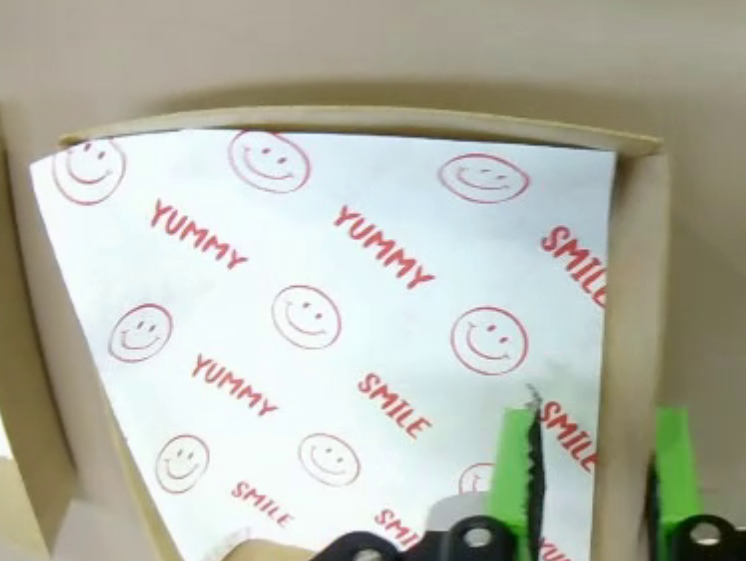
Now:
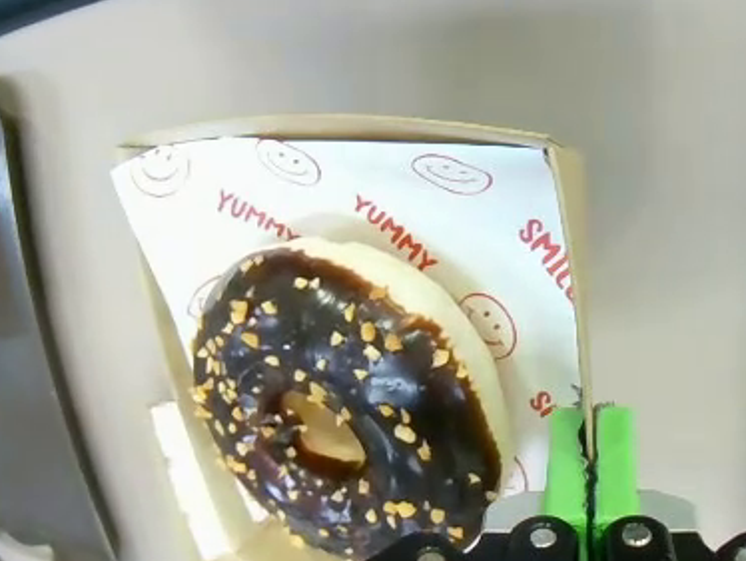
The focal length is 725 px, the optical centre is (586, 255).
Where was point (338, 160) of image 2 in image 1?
moved
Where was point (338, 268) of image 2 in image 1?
moved
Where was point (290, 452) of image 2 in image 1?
out of view
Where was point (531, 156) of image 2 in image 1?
moved
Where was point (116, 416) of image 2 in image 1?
out of view
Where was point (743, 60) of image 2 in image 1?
out of view
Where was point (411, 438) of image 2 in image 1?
out of view
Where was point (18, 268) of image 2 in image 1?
out of view
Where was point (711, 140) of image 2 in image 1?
out of view
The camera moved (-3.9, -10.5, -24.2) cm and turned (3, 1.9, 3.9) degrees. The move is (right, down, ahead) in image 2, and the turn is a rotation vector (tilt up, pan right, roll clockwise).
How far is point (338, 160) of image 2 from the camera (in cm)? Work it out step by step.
Same point in image 1: it moved, so can't triangulate
Depth ~ 13.9 cm
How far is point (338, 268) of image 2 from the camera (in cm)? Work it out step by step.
Same point in image 1: it moved, so can't triangulate
Depth ~ 14.2 cm
